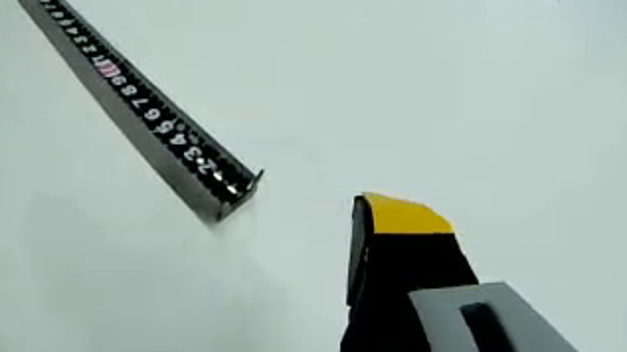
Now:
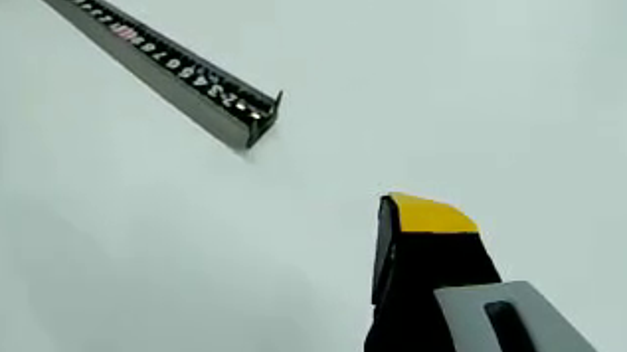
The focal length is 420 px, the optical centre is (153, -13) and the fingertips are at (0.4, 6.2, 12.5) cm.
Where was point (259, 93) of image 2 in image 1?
[239, 165]
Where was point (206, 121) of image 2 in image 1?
[179, 184]
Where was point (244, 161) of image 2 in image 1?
[213, 234]
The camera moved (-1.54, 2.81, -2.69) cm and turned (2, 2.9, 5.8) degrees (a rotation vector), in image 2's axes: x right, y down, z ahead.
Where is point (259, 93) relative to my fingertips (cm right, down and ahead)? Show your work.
Same point in image 1: (239, 165)
Lens distortion: too large to triangulate
Depth ≈ 20.5 cm
Right of the camera ≈ 5.4 cm
Down from the camera ≈ 5.4 cm
From the fingertips = (right, down, depth) - fingertips = (5.4, 5.4, 20.5) - (0.4, 6.2, 12.5) = (5.0, -0.8, 8.0) cm
Would closing now pinch that exact spot? no
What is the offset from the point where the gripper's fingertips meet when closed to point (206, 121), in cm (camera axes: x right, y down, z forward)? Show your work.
Same point in image 1: (179, 184)
Lens distortion: too large to triangulate
Depth ≈ 19.8 cm
Right of the camera ≈ 2.6 cm
Down from the camera ≈ 6.6 cm
From the fingertips = (right, down, depth) - fingertips = (2.6, 6.6, 19.8) - (0.4, 6.2, 12.5) = (2.2, 0.4, 7.3) cm
Would closing now pinch that exact spot? no
